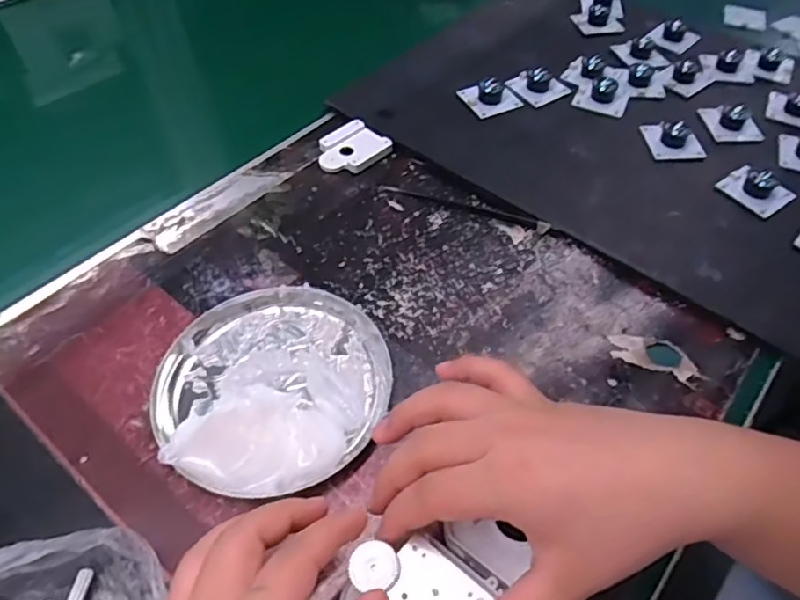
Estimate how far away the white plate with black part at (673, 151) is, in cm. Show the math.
Opposite edges: (639, 127), (706, 156)
True size ~ 5.9 cm
Apparent size = sqrt((706 - 639)**2 + (156 - 127)**2) = 73 px
Focal length ~ 600 px
Distance from the camera = focal length * true size / apparent size = 600 * 5.9 / 73 = 48.5 cm
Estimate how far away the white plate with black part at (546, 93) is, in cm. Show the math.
Opposite edges: (504, 82), (571, 90)
True size ~ 5.9 cm
Apparent size = sqrt((571 - 504)**2 + (90 - 82)**2) = 67 px
Distance from the camera = focal length * true size / apparent size = 600 * 5.9 / 67 = 52.8 cm
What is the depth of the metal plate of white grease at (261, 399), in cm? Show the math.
Opposite edges: (150, 391), (392, 391)
True size ~ 13.6 cm
Apparent size = 392 - 150 = 242 px
Distance from the camera = focal length * true size / apparent size = 600 * 13.6 / 242 = 33.7 cm
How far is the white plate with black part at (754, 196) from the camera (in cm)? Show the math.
Opposite edges: (714, 187), (796, 196)
True size ~ 6.2 cm
Apparent size = sqrt((796 - 714)**2 + (196 - 187)**2) = 82 px
Distance from the camera = focal length * true size / apparent size = 600 * 6.2 / 82 = 45.4 cm
